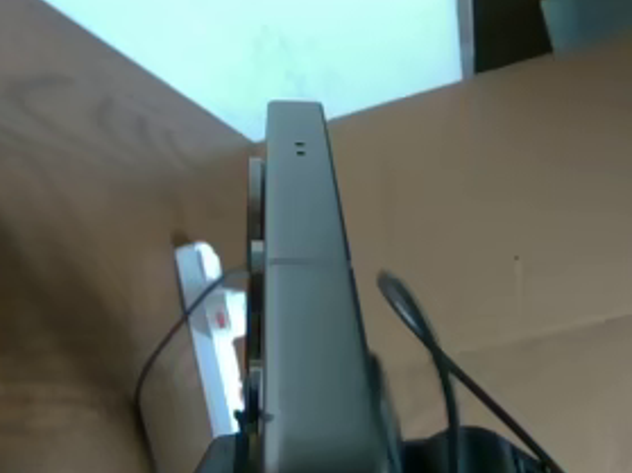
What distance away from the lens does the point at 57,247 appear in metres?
0.557

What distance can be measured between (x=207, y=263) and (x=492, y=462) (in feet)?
1.512

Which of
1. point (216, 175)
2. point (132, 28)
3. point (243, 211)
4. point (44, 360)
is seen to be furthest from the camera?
point (243, 211)

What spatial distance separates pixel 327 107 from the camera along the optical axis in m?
1.129

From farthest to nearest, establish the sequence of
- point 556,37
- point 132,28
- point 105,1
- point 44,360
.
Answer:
point 556,37, point 132,28, point 105,1, point 44,360

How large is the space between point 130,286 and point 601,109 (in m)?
0.771

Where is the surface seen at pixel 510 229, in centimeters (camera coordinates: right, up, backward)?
(29.8, 1.1, -112.4)

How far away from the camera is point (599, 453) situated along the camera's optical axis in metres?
1.063

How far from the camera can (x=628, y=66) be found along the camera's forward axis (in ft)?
3.562

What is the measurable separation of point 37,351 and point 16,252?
70mm

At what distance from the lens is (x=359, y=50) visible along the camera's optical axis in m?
0.928

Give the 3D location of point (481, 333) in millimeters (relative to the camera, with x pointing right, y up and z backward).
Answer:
(252, -148, -1126)

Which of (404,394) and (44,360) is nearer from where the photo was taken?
(44,360)

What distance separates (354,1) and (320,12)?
38mm

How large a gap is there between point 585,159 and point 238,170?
1.709ft

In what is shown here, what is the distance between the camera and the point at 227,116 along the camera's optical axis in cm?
107.3

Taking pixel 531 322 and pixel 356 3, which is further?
pixel 531 322

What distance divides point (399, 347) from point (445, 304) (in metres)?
0.098

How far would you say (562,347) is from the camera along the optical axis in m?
1.091

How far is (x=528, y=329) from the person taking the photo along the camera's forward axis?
1107 mm

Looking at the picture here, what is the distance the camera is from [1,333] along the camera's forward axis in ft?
1.528

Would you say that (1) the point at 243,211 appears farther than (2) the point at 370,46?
Yes

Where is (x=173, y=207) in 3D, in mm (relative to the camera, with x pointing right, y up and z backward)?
(-158, 33, -818)
